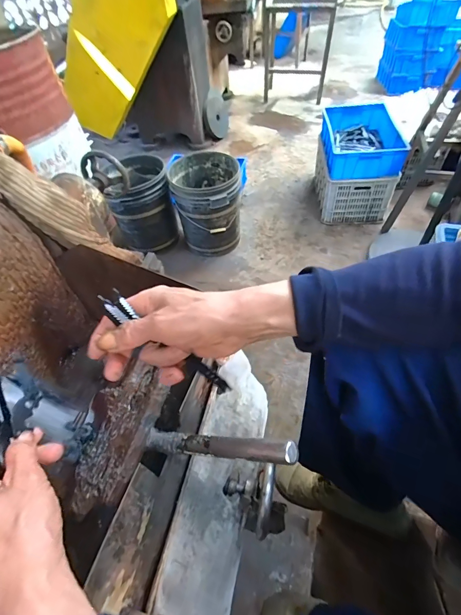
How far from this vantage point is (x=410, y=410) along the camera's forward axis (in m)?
0.320

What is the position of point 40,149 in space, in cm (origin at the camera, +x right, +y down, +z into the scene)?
(-88.6, -73.8, 150.2)

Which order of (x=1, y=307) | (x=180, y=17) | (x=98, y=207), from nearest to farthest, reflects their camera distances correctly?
(x=1, y=307), (x=98, y=207), (x=180, y=17)

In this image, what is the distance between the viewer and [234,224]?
5.626ft

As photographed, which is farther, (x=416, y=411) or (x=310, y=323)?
(x=416, y=411)

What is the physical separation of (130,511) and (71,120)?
6.196ft

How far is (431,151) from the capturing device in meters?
1.768

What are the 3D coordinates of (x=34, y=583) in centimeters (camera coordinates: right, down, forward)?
(-11.8, 16.7, 19.5)

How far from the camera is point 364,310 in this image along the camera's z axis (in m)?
0.280

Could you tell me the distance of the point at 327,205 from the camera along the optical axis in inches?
73.60

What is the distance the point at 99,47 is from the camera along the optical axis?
196.3 centimetres

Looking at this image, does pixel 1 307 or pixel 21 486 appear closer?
pixel 21 486

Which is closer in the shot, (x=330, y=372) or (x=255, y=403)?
(x=330, y=372)

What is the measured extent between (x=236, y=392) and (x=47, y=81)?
170.8 cm

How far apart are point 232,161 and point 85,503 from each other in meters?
1.696

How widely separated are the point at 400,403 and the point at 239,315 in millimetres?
191

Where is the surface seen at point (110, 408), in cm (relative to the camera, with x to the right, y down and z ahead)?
(-13.9, 11.8, 37.5)

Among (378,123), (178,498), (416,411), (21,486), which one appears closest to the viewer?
(21,486)

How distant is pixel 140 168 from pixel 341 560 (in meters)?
1.890

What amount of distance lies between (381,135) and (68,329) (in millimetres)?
2063

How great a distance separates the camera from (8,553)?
0.206m

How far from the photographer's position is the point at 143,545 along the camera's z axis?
339mm

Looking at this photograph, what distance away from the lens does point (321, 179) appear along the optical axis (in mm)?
2033
